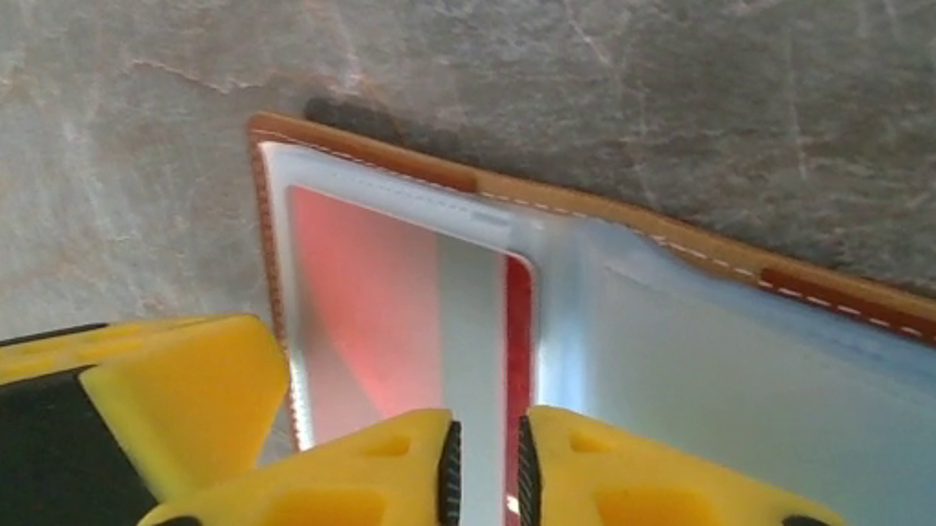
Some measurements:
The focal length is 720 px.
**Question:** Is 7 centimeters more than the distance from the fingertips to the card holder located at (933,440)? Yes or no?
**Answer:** Yes

